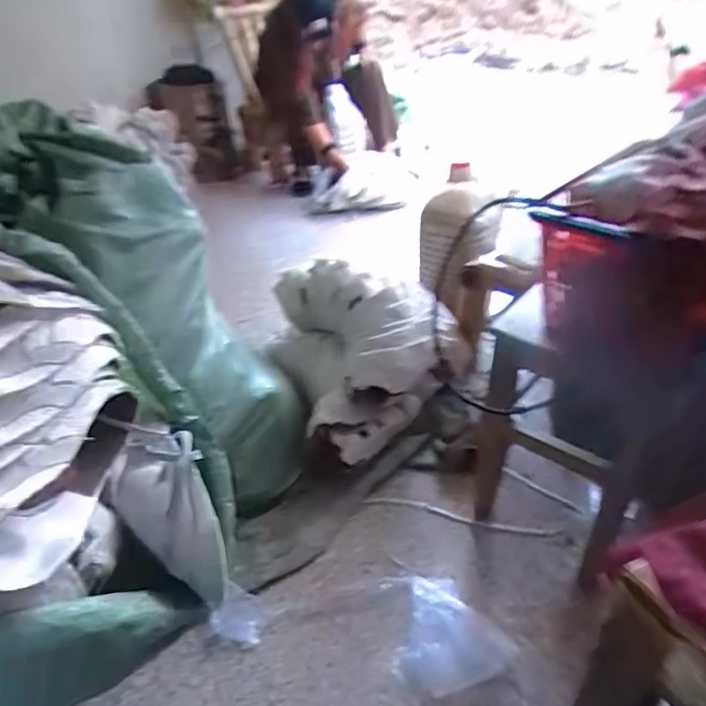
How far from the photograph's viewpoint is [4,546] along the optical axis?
383 mm

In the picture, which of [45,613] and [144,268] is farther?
[144,268]

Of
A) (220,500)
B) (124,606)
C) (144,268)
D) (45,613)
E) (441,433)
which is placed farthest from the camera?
(441,433)

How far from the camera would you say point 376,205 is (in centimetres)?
226.5

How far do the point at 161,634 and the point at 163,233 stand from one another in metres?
0.604

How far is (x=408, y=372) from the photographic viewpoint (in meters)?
1.002

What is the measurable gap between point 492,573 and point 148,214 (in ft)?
2.622

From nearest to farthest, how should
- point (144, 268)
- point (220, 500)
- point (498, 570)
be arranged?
point (220, 500)
point (144, 268)
point (498, 570)

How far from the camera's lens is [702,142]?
575 millimetres

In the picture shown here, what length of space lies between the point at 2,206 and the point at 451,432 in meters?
0.892

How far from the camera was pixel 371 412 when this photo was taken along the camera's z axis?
1.037 m

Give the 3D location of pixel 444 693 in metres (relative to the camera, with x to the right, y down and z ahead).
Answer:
(0.125, 0.465, 0.752)

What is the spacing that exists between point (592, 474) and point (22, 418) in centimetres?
75.0

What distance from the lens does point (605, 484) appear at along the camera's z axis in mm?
828

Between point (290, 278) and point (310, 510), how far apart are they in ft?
1.562

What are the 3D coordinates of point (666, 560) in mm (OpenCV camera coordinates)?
(212, 140, 372)

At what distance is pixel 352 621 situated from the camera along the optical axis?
2.783 feet

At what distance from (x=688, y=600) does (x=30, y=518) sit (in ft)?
1.528

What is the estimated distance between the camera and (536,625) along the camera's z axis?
0.820 meters

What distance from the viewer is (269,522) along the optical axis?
39.69 inches

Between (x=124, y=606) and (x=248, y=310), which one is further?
(x=248, y=310)

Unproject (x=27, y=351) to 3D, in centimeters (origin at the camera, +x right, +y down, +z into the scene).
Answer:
(-26.5, -0.1, 44.9)

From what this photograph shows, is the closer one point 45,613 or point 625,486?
point 45,613
